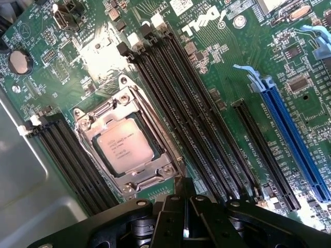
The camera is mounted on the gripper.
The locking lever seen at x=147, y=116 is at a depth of 16.2 cm.
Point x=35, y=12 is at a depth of 16.9 cm.
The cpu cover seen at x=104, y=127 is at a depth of 17.2 cm.
